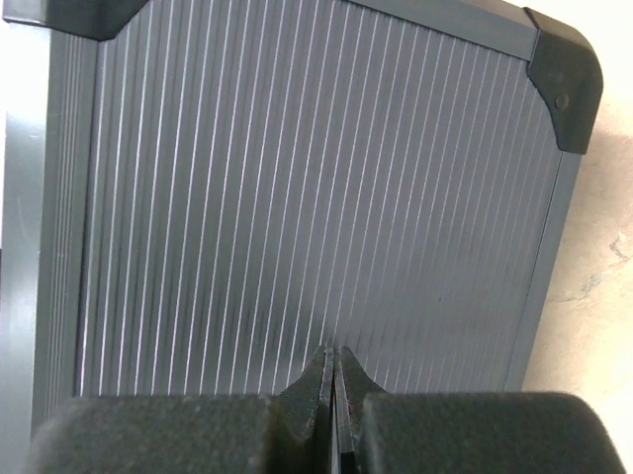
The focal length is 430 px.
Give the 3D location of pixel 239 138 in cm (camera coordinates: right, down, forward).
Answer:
(-2.2, -2.9, 12.8)

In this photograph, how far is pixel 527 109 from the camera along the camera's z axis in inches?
6.22

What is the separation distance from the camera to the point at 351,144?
5.43 inches

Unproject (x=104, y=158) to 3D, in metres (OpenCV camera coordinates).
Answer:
(-0.057, -0.021, 0.118)

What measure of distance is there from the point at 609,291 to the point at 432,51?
0.598 feet

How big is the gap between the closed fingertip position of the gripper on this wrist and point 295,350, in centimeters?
1.4

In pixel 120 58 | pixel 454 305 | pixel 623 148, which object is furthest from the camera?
pixel 623 148

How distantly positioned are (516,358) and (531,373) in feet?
0.309

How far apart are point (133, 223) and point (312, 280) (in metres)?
0.058

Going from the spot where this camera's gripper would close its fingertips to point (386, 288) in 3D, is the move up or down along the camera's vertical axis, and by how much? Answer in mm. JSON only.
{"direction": "up", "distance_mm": 19}

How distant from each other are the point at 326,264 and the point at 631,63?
0.704 feet

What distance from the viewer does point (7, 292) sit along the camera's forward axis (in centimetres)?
12.1

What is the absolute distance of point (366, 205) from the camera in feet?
0.476

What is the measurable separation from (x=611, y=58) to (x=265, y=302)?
238mm

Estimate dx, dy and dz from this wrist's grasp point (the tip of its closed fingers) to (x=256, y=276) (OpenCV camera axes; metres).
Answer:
(-0.025, -0.025, -0.006)

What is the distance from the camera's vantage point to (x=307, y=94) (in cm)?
13.0

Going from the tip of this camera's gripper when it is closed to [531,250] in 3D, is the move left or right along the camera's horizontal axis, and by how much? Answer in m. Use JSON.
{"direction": "right", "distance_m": 0.084}

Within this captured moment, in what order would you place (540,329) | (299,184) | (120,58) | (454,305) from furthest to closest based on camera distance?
(540,329) > (454,305) > (299,184) > (120,58)

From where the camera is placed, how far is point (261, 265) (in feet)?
0.456

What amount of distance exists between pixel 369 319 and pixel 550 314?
0.161 m

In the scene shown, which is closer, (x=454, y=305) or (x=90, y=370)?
(x=90, y=370)

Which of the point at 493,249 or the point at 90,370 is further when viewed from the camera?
the point at 493,249

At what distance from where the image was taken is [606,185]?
23.3cm

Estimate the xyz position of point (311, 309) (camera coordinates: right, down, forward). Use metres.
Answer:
(-0.002, 0.025, 0.148)

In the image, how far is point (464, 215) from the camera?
6.24 inches

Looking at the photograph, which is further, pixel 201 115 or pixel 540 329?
pixel 540 329

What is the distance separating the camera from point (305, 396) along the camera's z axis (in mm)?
90
